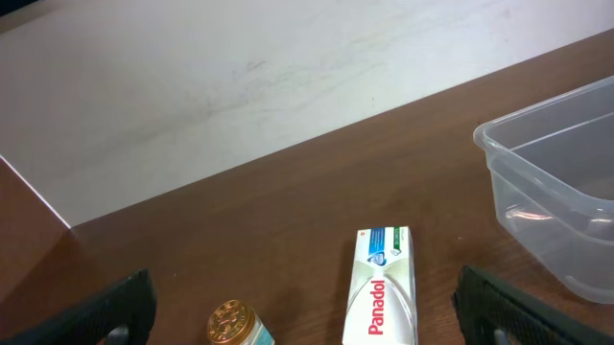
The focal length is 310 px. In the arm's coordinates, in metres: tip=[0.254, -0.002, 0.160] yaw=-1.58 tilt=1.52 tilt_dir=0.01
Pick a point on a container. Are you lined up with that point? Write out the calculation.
Container: at (235, 327)
Spot straight below the gripper: below the picture
Gap right in the picture ≈ -0.095 m
Gap up in the picture ≈ 0.077 m
Picture right, in the arm's axes = (cos(yaw), sin(yaw)) = (cos(-1.58), sin(-1.58)) = (-0.009, -1.000)
Picture up, in the arm's axes = (-sin(yaw), cos(yaw)) = (1.000, -0.009)
Move = gap right × picture right + gap up × picture up = -0.095 × (-0.009, -1.000) + 0.077 × (1.000, -0.009) = (0.078, 0.094) m
Target = tip + move = (0.254, -0.002) + (0.078, 0.094) = (0.332, 0.092) m
Length of the move = √(0.078² + 0.094²) = 0.122 m
Lined up (within 0.02 m)? 0.122 ≥ 0.02, so no
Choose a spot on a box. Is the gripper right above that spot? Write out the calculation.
Box: at (380, 315)
Spot straight below the gripper: below the picture
Gap right in the picture ≈ 0.008 m
Gap up in the picture ≈ 0.084 m
Picture right, in the arm's axes = (cos(yaw), sin(yaw)) = (cos(-1.58), sin(-1.58)) = (-0.009, -1.000)
Picture up, in the arm's axes = (-sin(yaw), cos(yaw)) = (1.000, -0.009)
Move = gap right × picture right + gap up × picture up = 0.008 × (-0.009, -1.000) + 0.084 × (1.000, -0.009) = (0.084, -0.009) m
Target = tip + move = (0.254, -0.002) + (0.084, -0.009) = (0.338, -0.011) m
Length of the move = √(0.084² + (-0.009)²) = 0.084 m
Lined up (within 0.02 m)? 0.084 ≥ 0.02, so no
